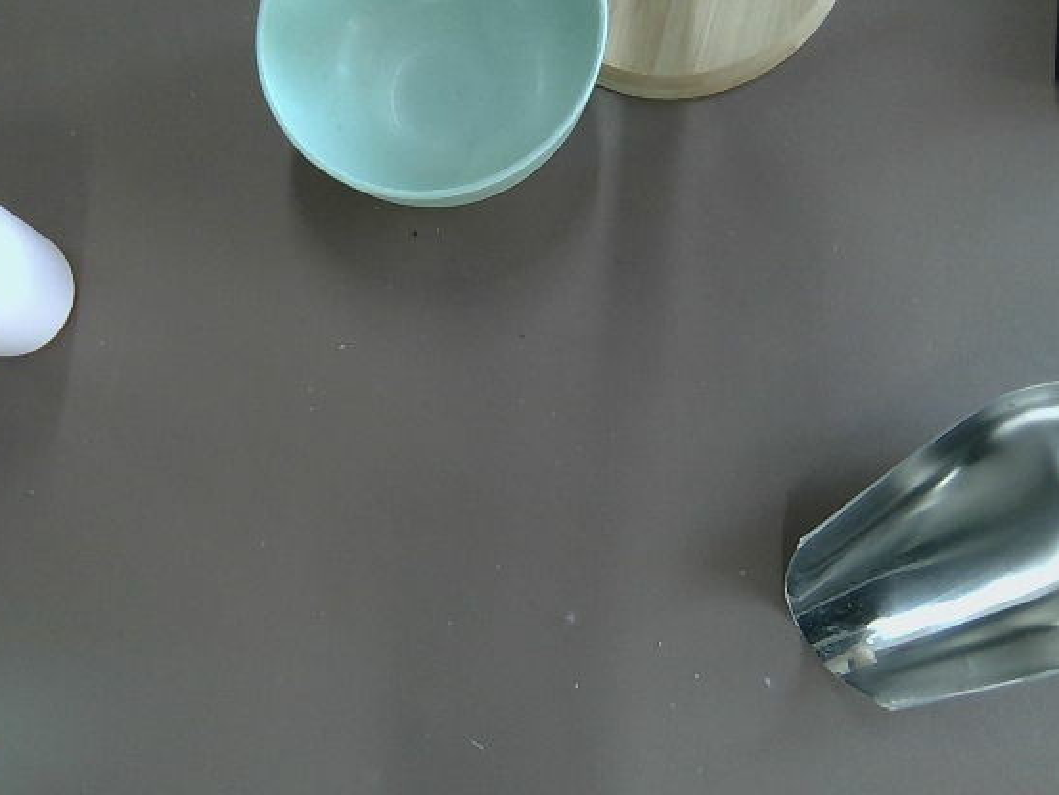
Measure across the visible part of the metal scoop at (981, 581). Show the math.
Actual size ≈ 9.1 cm
Edge pixels: (945, 432), (1006, 684)
Size in pixels = √((1006 - 945)² + (684 - 432)²) = 259 px
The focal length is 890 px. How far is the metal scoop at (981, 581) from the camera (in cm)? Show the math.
Distance = focal length × actual size / size in pixels = 890 × 9.1 / 259 = 31.3 cm
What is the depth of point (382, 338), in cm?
37.9
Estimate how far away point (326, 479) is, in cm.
37.5
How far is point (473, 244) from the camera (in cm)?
37.9
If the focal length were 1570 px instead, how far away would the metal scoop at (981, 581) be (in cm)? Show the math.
Distance = focal length × actual size / size in pixels = 1570 × 9.1 / 259 = 55.2 cm
